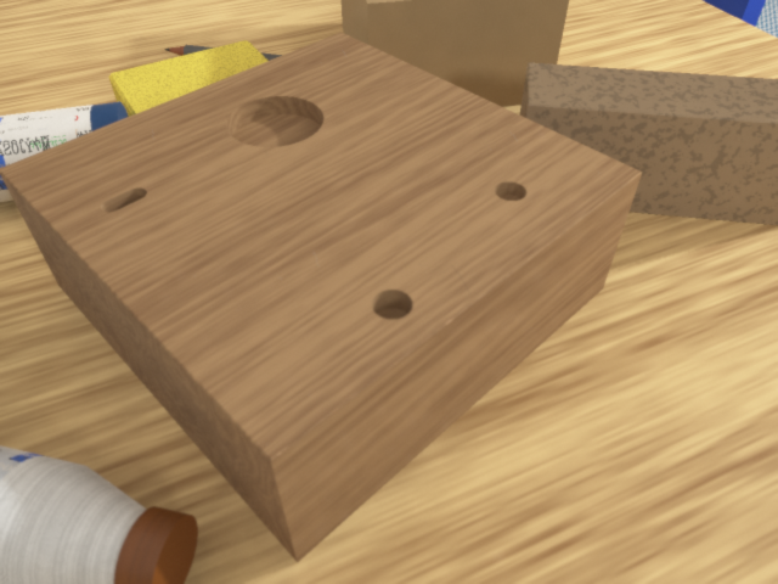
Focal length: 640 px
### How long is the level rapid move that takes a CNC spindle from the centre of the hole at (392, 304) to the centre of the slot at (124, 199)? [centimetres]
12.8 cm

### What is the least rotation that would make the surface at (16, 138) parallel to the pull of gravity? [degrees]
56 degrees

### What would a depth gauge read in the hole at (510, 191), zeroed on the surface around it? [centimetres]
0.7 cm

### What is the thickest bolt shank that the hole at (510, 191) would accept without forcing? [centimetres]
1.4 cm

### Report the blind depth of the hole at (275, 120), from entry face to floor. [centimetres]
1.0 cm

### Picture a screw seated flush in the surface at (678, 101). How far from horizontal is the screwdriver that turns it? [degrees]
90 degrees

